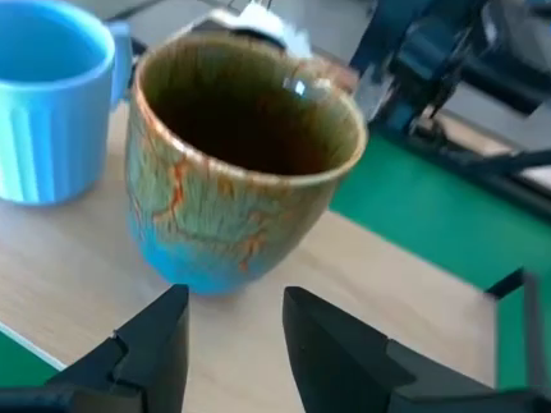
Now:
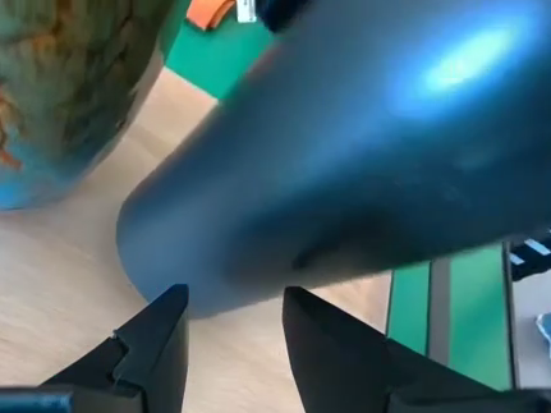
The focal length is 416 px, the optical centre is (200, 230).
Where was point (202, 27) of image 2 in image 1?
hidden
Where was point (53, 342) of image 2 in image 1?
[241, 383]
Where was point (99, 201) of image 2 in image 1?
[259, 289]
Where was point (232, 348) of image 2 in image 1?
hidden
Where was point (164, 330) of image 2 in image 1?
on the gripper
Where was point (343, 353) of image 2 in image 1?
on the gripper
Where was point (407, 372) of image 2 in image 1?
on the gripper
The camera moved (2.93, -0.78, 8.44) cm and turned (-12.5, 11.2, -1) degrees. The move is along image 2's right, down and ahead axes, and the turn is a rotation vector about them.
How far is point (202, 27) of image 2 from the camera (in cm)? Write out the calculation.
Same point in image 1: hidden, so can't triangulate
Depth by eye: about 49.5 cm
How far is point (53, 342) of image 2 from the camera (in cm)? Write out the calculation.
Same point in image 1: (241, 383)
Lens distortion: small
With the camera's turn undone = (241, 383) rotated by (12.5, -11.2, 1) degrees = (157, 286)
Parallax in x = 157 - 53 = 104 px
Pixels from centre = 157 - 200 = -43 px
Depth = (focal length * move right - pixels from centre * move ahead) / parallax = (416 * 2.93 - (-43) * 8.44) / 104 = (1218.88 - (-362.92)) / 104 = 1581.8 / 104 = 15.2 cm
